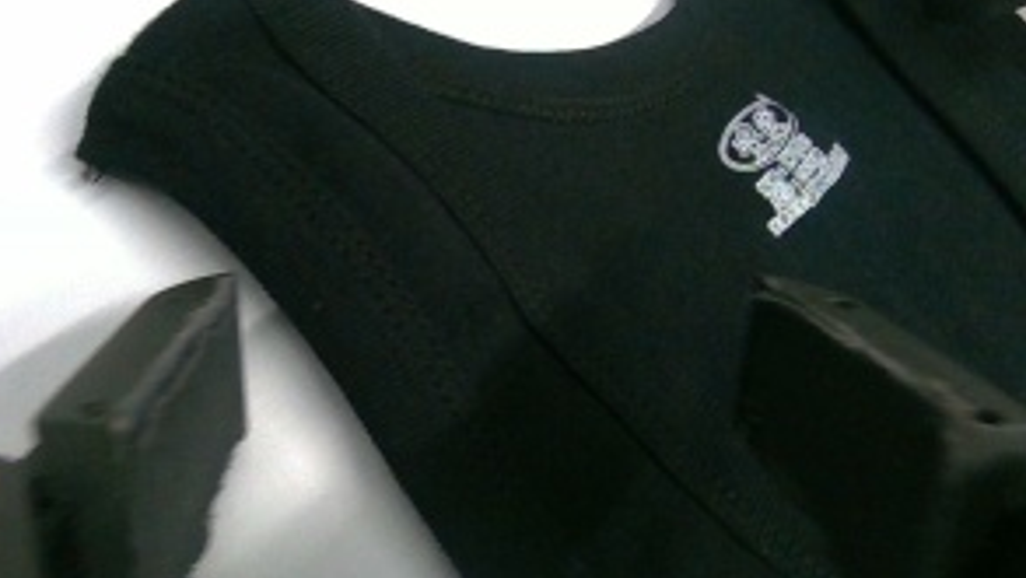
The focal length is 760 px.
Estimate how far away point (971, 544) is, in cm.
6.6
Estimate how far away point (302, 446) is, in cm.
10.7
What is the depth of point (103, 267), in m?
0.11
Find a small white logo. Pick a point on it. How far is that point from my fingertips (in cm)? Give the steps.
Where the fingertips would meet: pixel (491, 327), depth: about 11.4 cm
Small white logo: pixel (786, 162), depth: about 15.3 cm
Ahead = object depth - fingertip depth = 15.3 - 11.4 = 3.9 cm
Right of the fingertips: about 6.3 cm
Down from the fingertips: about -3.1 cm
Straight-line distance = sqrt(ahead^2 + right^2 + down^2) = sqrt(3.9^2 + 6.3^2 + (-3.1)^2) = 8.0 cm
